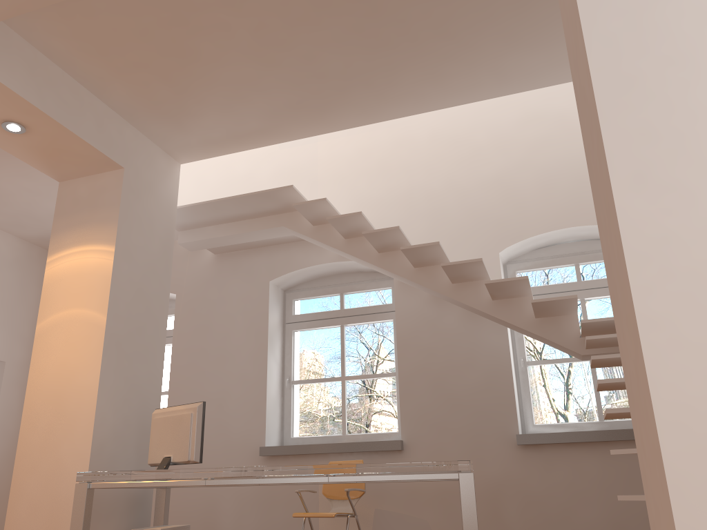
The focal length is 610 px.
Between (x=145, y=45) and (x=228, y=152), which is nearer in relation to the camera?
(x=145, y=45)

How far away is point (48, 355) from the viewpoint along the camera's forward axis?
4385 mm

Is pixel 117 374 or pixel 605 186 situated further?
pixel 117 374

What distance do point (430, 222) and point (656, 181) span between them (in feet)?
14.8

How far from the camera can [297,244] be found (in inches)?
246

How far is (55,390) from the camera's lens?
4.26 meters

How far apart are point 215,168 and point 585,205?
13.0 ft

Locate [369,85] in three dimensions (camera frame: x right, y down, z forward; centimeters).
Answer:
(11, -131, 448)

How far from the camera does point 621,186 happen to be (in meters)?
1.37

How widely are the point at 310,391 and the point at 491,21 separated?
536 cm

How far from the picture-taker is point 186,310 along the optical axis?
645cm

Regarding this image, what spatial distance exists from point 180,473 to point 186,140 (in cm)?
282

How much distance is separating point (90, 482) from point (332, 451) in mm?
2300

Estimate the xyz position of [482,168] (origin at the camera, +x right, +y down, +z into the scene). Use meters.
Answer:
(1.23, -0.92, 5.84)

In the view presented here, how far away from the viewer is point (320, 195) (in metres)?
6.35

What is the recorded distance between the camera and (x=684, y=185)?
4.36 ft

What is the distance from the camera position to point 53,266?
4648 mm

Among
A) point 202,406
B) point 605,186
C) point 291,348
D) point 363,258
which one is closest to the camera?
point 605,186

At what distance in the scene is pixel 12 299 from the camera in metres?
6.77

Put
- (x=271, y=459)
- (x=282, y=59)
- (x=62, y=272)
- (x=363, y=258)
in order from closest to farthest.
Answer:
1. (x=282, y=59)
2. (x=62, y=272)
3. (x=363, y=258)
4. (x=271, y=459)

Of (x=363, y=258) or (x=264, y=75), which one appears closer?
(x=264, y=75)

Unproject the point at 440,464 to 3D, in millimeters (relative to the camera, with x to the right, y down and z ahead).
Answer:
(459, 1050, 3216)

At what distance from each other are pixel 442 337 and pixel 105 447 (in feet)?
9.38
